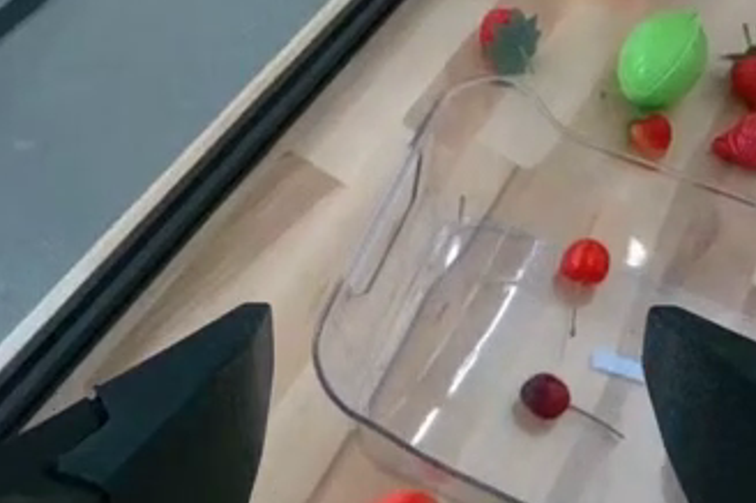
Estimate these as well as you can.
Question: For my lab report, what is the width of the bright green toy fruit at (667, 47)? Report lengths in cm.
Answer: I'd say 5.0 centimetres.

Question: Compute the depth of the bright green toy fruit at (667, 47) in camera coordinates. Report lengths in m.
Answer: Its depth is about 0.440 metres.

